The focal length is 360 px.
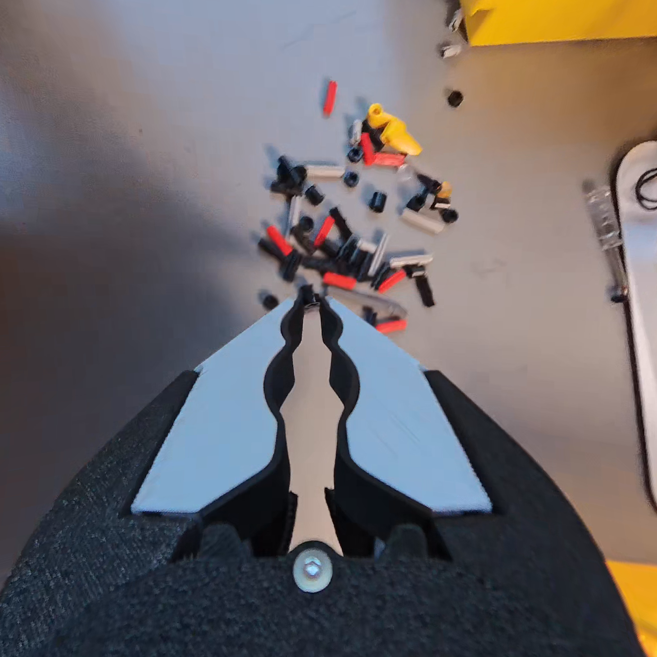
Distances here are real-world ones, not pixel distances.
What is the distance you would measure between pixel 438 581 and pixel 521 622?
0.034ft

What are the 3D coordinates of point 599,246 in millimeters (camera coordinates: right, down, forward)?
(158, -47, 219)

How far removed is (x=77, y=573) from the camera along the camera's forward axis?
0.173 ft

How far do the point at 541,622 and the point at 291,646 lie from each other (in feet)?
0.10

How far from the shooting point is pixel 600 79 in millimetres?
230

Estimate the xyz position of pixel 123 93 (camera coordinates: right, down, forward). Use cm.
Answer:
(-9.8, -11.2, 17.3)

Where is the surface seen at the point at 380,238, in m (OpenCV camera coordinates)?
(0.027, -0.047, 0.192)

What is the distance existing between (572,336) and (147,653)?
234mm

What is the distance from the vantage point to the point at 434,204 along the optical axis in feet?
0.63

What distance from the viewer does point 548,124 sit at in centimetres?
22.0

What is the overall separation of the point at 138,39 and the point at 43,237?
10.7 cm

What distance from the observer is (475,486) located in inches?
2.66

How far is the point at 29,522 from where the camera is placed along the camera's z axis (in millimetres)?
148

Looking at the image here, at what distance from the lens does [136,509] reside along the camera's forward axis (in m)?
0.06

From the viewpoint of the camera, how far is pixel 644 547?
0.677 ft

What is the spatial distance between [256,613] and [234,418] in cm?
4.0

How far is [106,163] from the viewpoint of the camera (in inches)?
6.62
